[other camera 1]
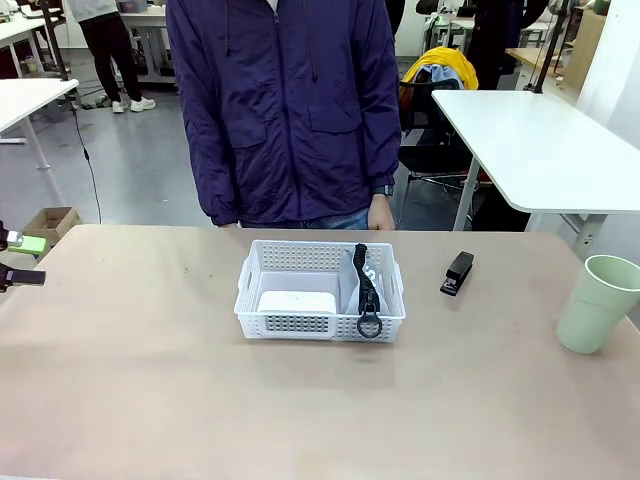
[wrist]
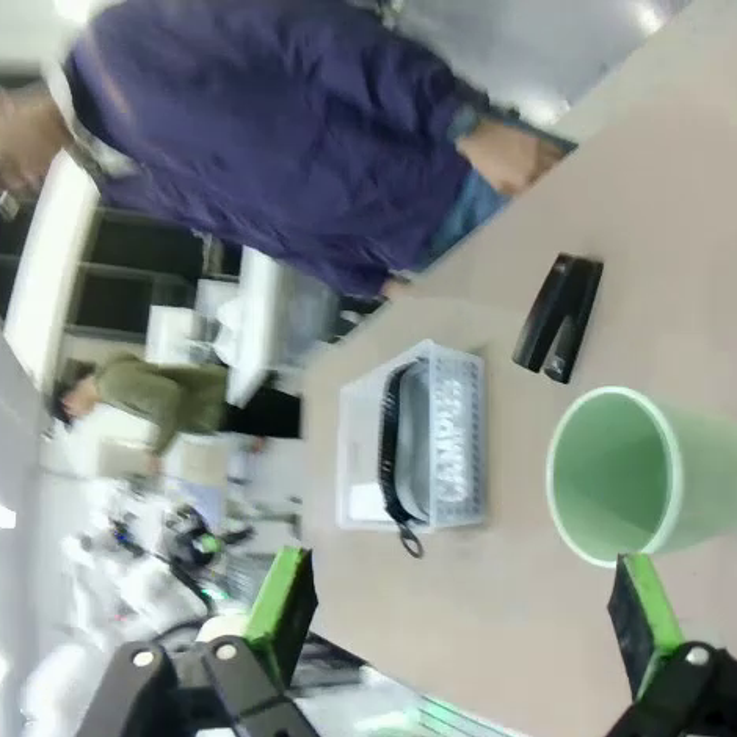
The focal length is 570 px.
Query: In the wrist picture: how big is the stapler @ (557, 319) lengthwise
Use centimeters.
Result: Approximately 11.0 centimeters
